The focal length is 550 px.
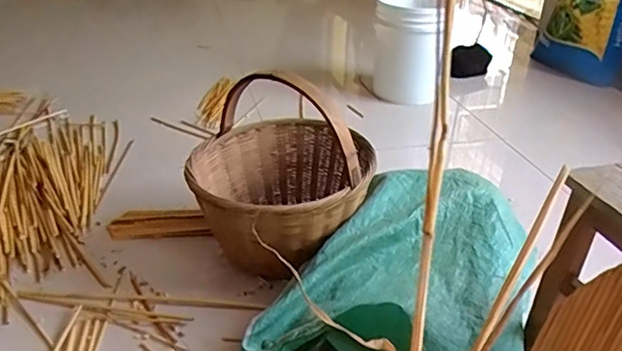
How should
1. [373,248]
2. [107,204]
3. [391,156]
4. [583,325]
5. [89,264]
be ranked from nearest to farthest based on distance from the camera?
[583,325] < [373,248] < [89,264] < [107,204] < [391,156]

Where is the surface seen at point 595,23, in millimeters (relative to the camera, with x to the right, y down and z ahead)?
(1235, -659, 2372)

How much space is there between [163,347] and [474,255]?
630 mm

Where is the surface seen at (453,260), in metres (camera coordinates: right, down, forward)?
(0.273, 0.163, 1.049)

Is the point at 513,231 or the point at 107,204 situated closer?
the point at 513,231

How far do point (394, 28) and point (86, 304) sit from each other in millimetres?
1487

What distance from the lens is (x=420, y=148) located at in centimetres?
226.8

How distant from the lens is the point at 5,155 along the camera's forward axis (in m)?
1.662

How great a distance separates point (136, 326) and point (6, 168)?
0.766m

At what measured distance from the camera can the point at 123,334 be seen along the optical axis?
1.093m

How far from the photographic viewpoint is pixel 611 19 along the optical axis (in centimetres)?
233.0

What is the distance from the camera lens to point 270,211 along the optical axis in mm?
1073

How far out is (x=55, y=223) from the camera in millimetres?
1375

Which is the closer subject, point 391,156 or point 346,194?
point 346,194

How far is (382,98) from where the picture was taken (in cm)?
231.7

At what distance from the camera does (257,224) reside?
108.0cm

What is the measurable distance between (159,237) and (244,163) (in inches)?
11.29

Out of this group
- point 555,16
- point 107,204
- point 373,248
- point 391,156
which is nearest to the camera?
point 373,248

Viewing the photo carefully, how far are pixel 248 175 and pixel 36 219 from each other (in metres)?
0.555

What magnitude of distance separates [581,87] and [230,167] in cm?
167.8

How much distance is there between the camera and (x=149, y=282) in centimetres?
121.5

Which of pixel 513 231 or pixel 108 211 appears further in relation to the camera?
pixel 108 211

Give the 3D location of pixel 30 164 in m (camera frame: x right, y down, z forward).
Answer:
(-0.820, -0.032, 1.595)
